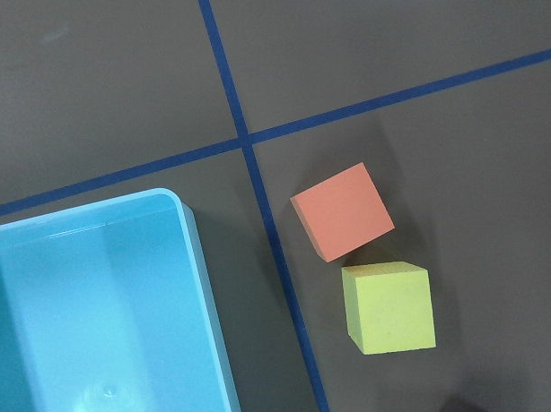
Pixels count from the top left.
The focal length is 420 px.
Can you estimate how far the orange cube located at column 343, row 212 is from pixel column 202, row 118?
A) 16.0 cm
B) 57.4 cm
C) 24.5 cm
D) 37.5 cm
A
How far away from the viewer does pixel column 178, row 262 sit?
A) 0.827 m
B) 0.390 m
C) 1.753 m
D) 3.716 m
B
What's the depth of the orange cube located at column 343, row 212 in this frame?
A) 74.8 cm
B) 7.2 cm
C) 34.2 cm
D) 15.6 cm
C
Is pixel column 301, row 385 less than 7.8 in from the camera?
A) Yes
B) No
B
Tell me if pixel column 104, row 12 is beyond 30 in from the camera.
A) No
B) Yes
A
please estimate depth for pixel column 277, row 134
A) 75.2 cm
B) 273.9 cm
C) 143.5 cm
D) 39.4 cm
D
